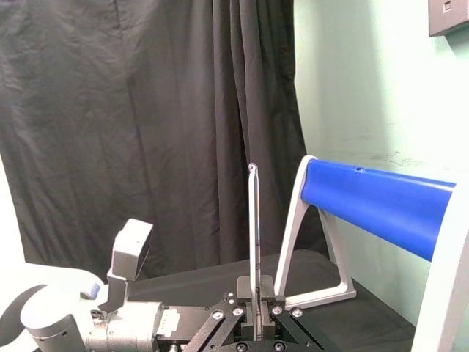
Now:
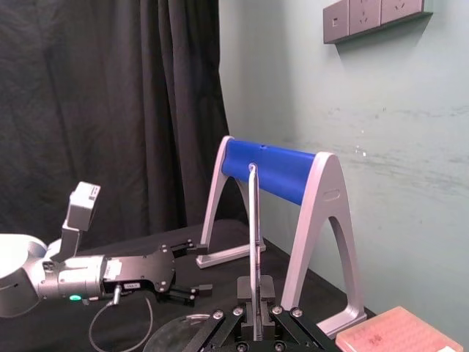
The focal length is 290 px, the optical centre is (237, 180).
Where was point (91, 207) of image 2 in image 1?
[137, 251]
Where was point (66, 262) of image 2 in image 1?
[117, 310]
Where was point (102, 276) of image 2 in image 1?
[156, 332]
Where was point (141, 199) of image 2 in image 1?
[212, 222]
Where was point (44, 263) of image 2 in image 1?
[92, 312]
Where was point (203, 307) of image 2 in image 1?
out of view
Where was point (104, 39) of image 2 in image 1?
[179, 62]
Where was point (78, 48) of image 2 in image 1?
[156, 73]
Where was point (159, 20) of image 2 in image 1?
[231, 36]
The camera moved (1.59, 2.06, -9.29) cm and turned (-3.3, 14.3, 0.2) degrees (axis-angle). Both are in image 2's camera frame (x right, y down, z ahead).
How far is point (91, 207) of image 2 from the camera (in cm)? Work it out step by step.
Same point in image 1: (137, 251)
Lens distortion: small
Without the rotation = (137, 251) rotated by (3.3, -14.3, -0.2) degrees = (49, 242)
Shift in x = 49 − 91 = -42 px
Pixels from centre = 49 − 237 = -188 px
Depth = (focal length × move right − pixels from centre × move ahead) / shift = (290 × 1.59 − (-188) × (-9.29)) / (-42) = (461.1 − 1746.52) / (-42) = -1285.42 / (-42) = 30.6 cm
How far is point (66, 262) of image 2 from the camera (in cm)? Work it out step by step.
Same point in image 1: (117, 310)
Lens distortion: small
Without the rotation = (117, 310) rotated by (3.3, -14.3, -0.2) degrees = (26, 309)
Shift in y = 309 − 262 = 47 px
Pixels from centre = 309 − 180 = 129 px
Depth = (focal length × move down − pixels from centre × move ahead) / shift = (290 × 2.06 − 129 × (-9.29)) / 47 = (597.4 − (-1198.41)) / 47 = 1795.81 / 47 = 38.2 cm
